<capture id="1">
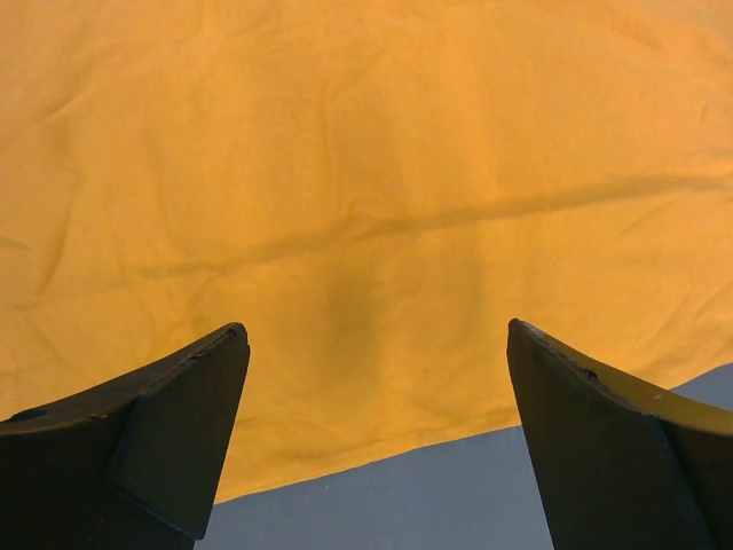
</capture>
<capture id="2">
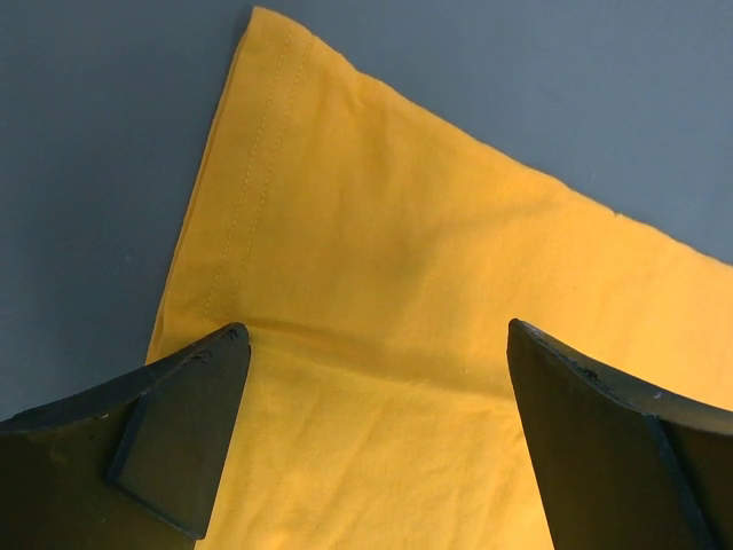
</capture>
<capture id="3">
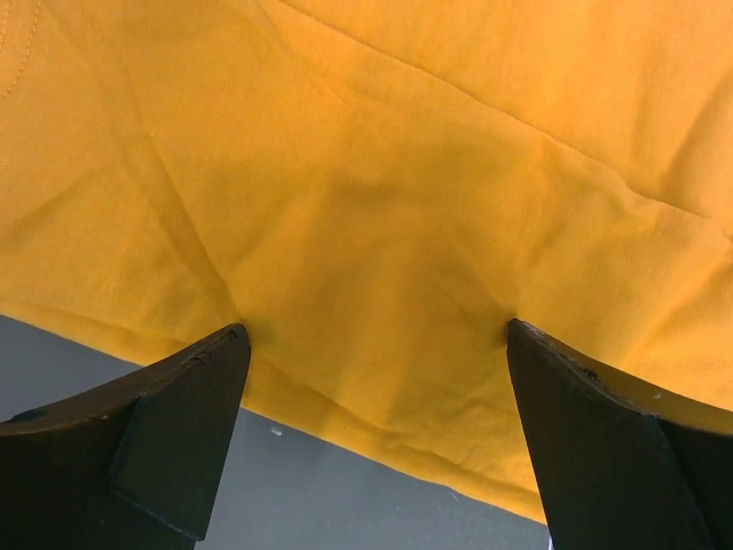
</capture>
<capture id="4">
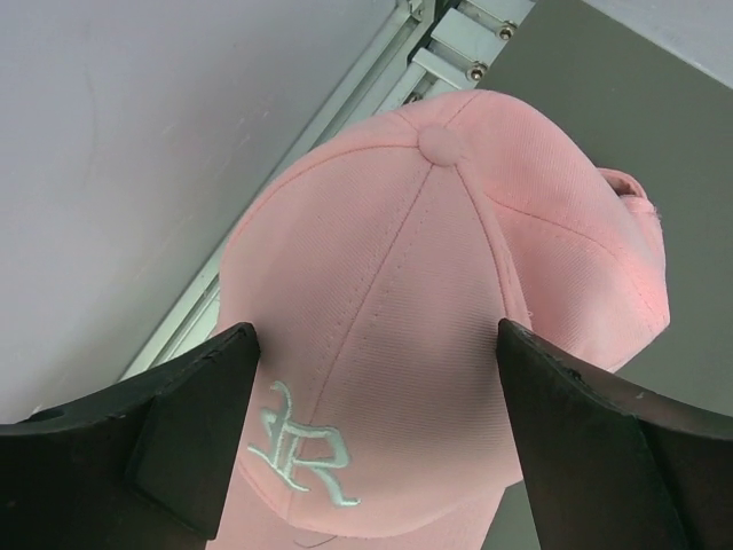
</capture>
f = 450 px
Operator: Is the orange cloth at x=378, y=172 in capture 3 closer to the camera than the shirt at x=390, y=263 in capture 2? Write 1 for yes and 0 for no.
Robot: 1
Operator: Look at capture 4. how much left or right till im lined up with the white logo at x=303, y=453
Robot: 22 mm to the left
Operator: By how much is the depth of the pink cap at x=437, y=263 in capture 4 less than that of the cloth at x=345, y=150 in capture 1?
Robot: 86 mm
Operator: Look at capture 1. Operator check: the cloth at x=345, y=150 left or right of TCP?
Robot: left
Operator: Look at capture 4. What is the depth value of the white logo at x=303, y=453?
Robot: 140 mm
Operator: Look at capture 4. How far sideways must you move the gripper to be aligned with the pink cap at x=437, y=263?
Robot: 19 mm to the right
